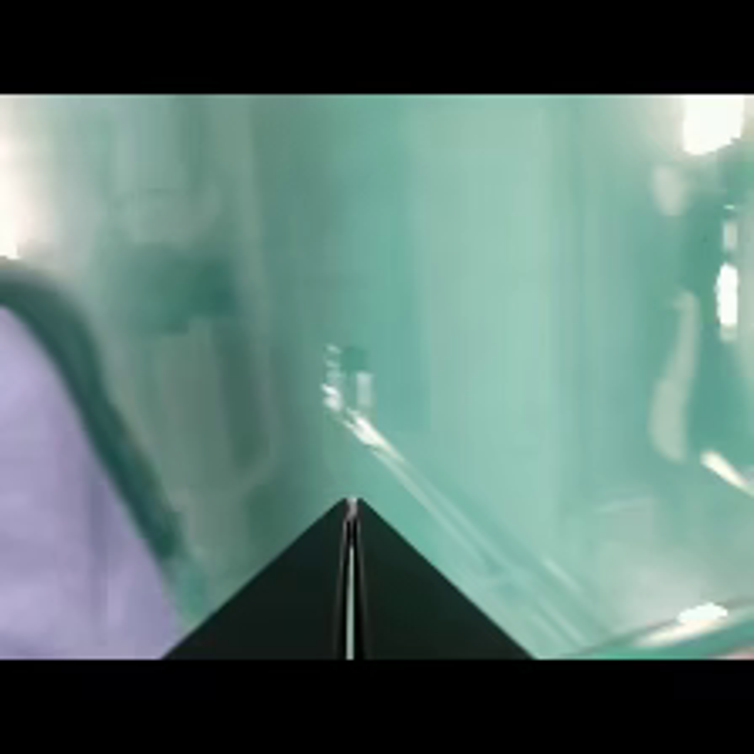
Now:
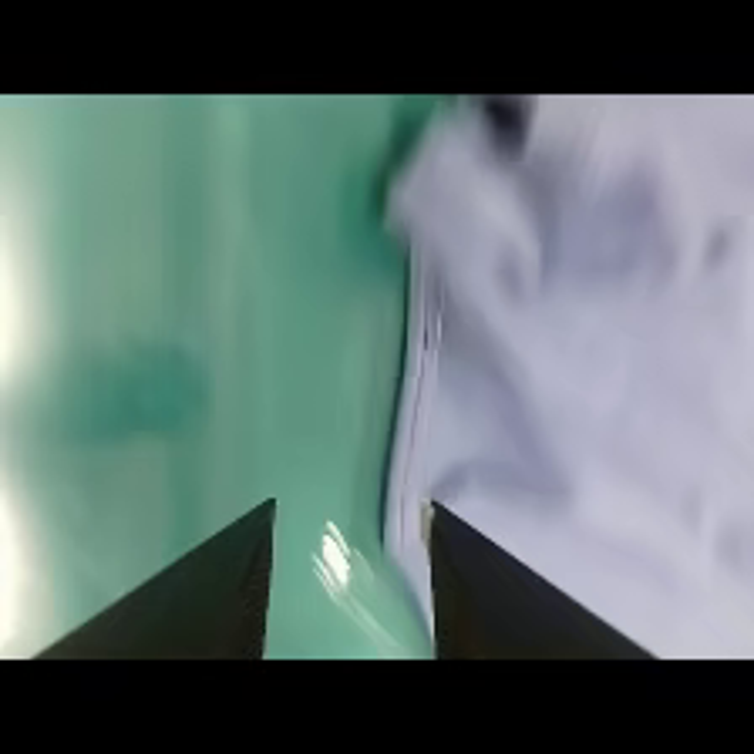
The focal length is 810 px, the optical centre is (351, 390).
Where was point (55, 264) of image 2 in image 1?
out of view
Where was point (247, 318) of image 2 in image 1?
out of view
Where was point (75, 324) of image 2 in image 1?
out of view
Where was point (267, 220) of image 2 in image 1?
out of view
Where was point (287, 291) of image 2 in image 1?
out of view
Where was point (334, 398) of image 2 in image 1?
out of view
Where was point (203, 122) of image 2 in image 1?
out of view
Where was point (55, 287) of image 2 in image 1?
out of view
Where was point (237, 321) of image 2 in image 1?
out of view
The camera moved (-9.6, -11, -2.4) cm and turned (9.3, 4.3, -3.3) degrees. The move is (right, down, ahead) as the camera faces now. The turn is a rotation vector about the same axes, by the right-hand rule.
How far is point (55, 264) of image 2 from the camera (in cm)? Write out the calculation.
Match in image 1: out of view, so can't triangulate
Estimated depth ≈ 27.2 cm
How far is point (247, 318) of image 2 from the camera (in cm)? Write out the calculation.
Match in image 1: out of view, so can't triangulate
Estimated depth ≈ 29.3 cm
